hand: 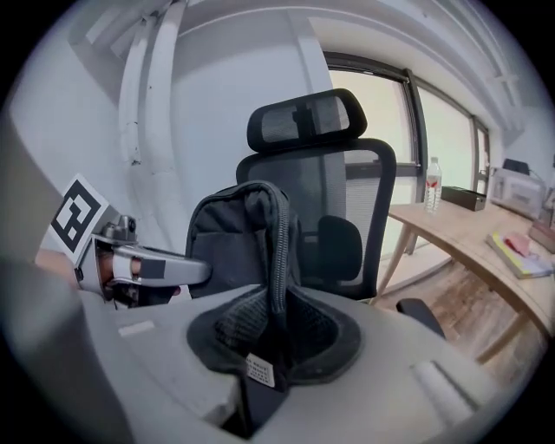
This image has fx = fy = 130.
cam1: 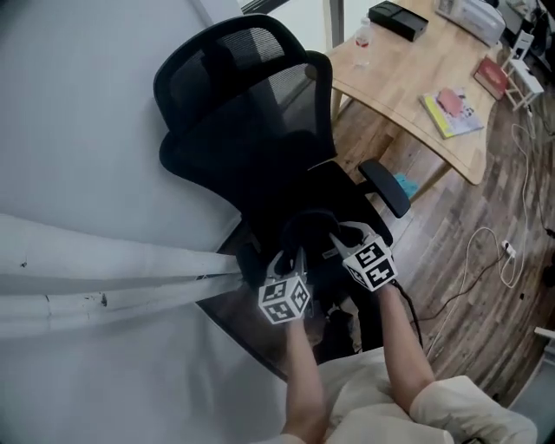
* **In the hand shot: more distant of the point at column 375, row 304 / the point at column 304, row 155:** The point at column 375, row 304.
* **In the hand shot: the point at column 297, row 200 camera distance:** 16.3 inches.
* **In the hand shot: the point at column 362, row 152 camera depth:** 12.8 inches.
